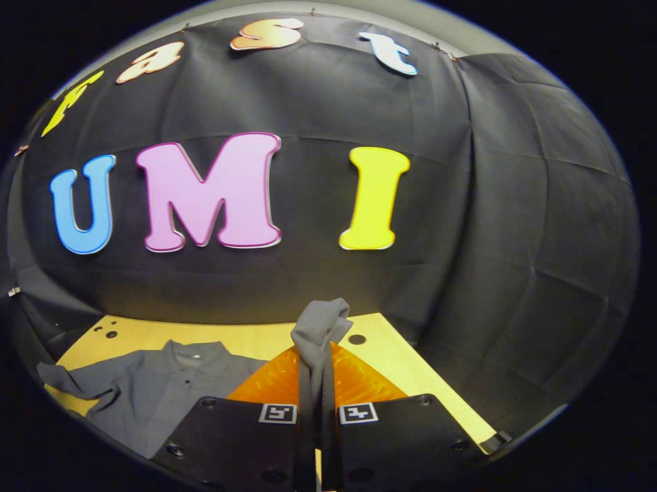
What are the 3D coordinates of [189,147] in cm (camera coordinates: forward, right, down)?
(37.7, -30.6, -25.8)

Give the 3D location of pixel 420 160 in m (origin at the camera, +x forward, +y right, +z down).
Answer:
(0.560, 0.273, -0.282)

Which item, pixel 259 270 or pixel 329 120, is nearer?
pixel 329 120

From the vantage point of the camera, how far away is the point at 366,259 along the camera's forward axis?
2.038ft

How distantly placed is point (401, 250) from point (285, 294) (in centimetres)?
37.5

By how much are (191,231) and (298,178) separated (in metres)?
0.29

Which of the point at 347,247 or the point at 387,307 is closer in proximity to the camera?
the point at 347,247

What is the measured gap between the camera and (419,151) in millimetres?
549

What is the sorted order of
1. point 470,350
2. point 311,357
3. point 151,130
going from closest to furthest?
point 311,357
point 151,130
point 470,350

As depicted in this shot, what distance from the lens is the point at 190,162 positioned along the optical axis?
15.24 inches

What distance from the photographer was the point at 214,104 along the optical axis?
362 millimetres

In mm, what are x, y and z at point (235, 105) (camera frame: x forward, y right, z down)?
(381, -207, -379)

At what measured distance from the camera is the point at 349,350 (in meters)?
0.54

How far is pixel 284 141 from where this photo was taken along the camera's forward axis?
1.462 ft

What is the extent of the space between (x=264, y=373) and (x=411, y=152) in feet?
2.13

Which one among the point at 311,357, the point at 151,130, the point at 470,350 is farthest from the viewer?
the point at 470,350

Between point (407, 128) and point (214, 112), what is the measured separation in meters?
0.51

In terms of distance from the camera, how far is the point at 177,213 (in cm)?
41.7

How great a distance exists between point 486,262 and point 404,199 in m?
0.35

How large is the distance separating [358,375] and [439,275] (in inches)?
27.59

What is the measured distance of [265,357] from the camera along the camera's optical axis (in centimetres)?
49.4

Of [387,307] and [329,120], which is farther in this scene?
[387,307]

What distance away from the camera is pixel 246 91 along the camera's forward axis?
1.234 feet
